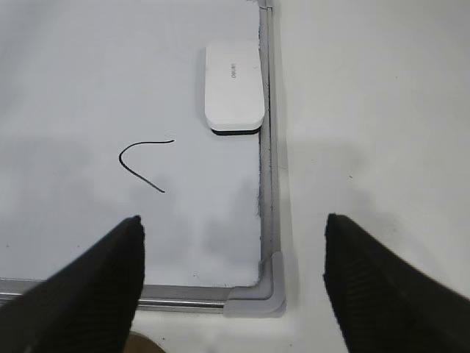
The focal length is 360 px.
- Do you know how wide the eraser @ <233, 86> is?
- 0.063 m.
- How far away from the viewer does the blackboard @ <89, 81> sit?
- 0.422 m.
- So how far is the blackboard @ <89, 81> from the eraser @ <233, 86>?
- 0.170 m.
